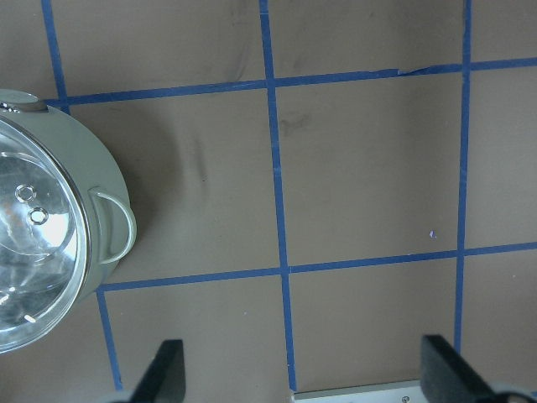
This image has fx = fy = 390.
- Would someone who claims the lid at (44, 248) lies left of the image centre be mistaken?
[A] no
[B] yes
- [A] no
- If you had to point to where the pot at (54, 201) isn't, would you point right or left of centre?
[A] right
[B] left
- [A] right
